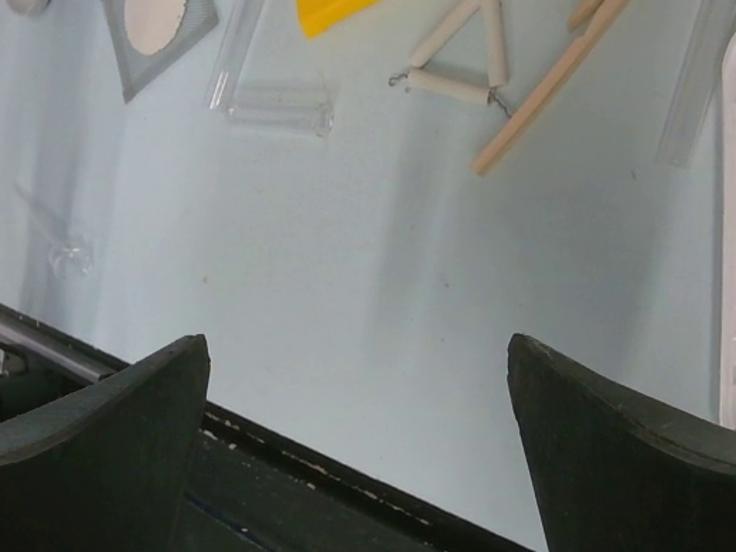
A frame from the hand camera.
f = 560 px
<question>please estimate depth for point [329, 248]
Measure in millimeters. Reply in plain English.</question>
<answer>The camera is separated from point [329, 248] by 378 mm.</answer>
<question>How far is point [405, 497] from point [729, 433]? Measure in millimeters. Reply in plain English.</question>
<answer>The distance from point [405, 497] to point [729, 433] is 291 mm.</answer>
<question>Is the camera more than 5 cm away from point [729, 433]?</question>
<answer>yes</answer>
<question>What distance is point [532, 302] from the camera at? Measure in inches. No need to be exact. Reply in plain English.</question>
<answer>In this image, the depth of point [532, 302] is roughly 12 in.</answer>
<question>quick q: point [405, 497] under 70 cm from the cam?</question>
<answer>yes</answer>
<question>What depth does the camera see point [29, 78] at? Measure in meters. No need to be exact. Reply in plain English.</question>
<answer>Point [29, 78] is at a depth of 0.59 m.</answer>
